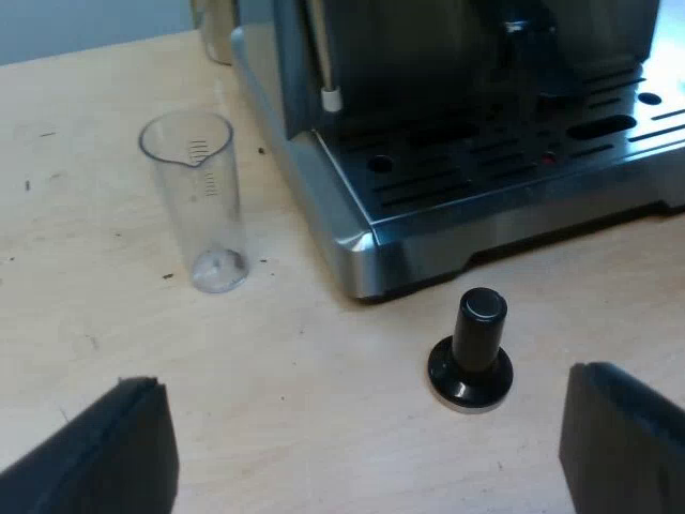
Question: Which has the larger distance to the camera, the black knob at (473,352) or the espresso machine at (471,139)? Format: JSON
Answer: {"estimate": "espresso machine"}

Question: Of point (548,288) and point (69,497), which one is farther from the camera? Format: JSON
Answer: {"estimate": "point (548,288)"}

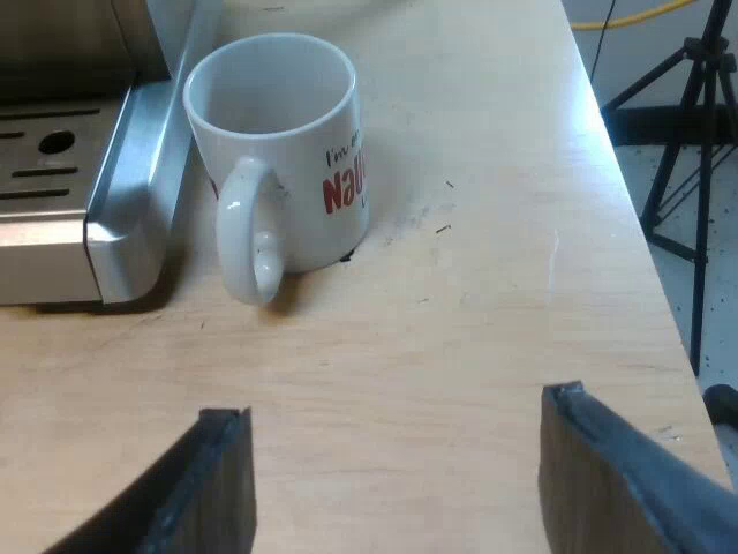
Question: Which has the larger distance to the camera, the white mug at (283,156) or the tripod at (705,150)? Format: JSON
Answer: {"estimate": "tripod"}

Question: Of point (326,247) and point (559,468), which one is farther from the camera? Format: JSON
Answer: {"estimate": "point (326,247)"}

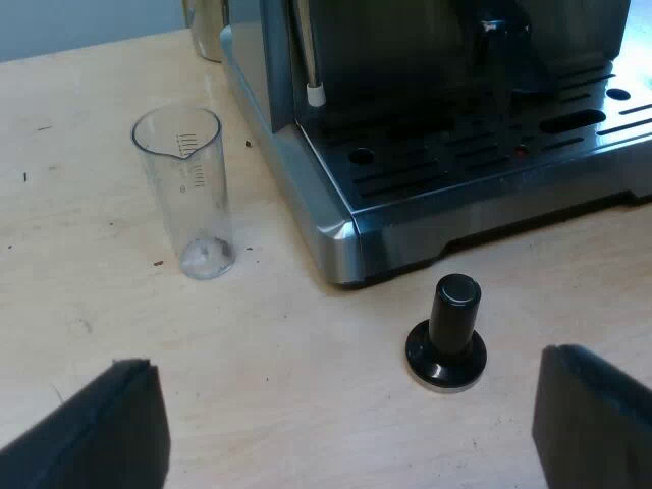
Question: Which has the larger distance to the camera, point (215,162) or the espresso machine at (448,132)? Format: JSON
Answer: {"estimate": "espresso machine at (448,132)"}

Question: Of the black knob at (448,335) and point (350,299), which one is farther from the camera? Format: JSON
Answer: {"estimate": "point (350,299)"}

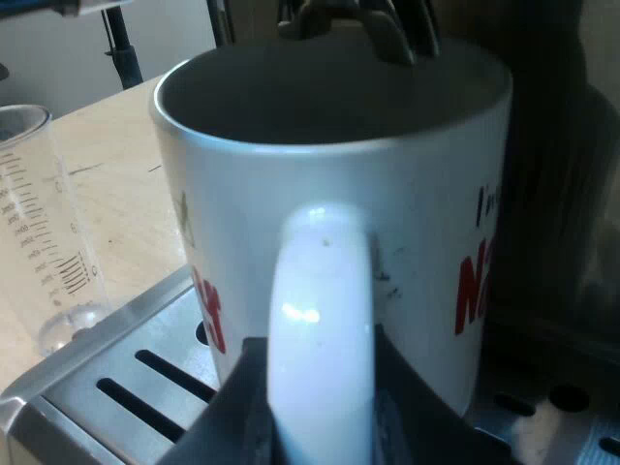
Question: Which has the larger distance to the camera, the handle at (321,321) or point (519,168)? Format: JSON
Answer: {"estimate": "point (519,168)"}

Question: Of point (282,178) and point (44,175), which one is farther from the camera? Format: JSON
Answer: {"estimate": "point (44,175)"}

